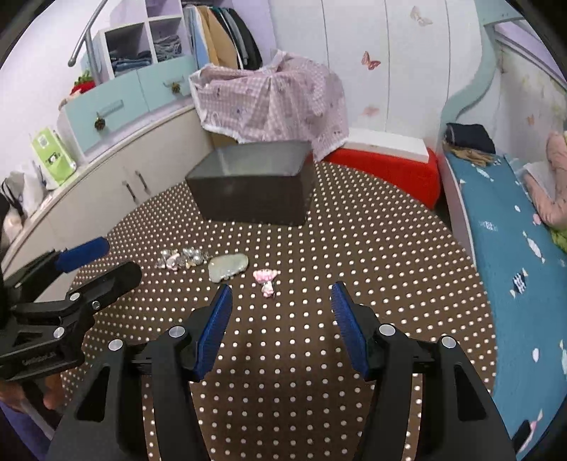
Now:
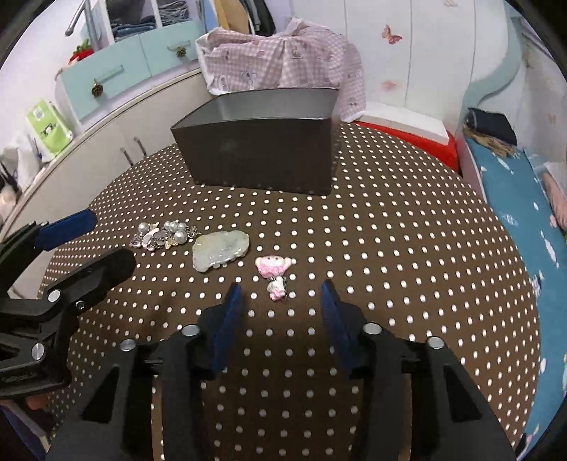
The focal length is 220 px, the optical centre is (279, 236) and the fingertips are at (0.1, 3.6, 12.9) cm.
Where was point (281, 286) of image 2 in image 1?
[271, 287]
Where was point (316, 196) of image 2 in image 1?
[295, 227]
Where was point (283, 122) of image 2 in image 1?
[266, 177]
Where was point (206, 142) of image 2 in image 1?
[212, 189]
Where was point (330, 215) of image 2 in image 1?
[304, 240]
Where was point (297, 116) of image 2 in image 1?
[276, 172]
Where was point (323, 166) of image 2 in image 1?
[297, 205]
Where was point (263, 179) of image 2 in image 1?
[255, 215]
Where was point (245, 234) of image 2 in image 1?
[245, 255]
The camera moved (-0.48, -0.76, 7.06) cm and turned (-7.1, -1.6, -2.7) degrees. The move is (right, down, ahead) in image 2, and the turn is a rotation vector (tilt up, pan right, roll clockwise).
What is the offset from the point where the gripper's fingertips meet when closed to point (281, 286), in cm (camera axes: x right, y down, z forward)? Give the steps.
Same point in image 1: (271, 287)
Lens distortion: small
With the camera's turn undone = (271, 287) rotated by (7.1, 1.6, 2.7) degrees = (276, 259)
Disparity in y = 259 - 286 = -27 px
Pixels from centre = 259 - 236 = 23 px
Depth = (focal length * move down - pixels from centre * move ahead) / disparity = (220 * (-0.76) - 23 * 7.06) / (-27) = (-167.2 - 162.38) / (-27) = -329.58 / (-27) = 12.2 cm
Right of the camera = (x - centre x) * depth / focal length = (281 - 279) * 12.2 / 220 = 0.1 cm
Down from the camera = (y - centre y) * depth / focal length = (286 - 236) * 12.2 / 220 = 2.8 cm
Offset = (right, down, depth) - fingertips = (0.1, 2.8, 12.2) - (0.1, 3.6, 12.9) = (0.0, -0.8, -0.7) cm
Between the fingers? yes
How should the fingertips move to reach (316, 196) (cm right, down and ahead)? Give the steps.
Same point in image 1: (295, 227)
Lens distortion: too large to triangulate
Depth ~ 18.0 cm
Right of the camera ~ 3.2 cm
Down from the camera ~ -3.3 cm
Offset = (right, down, depth) - fingertips = (3.2, -3.3, 18.0) - (0.1, 3.6, 12.9) = (3.1, -6.9, 5.1) cm
Between the fingers? no
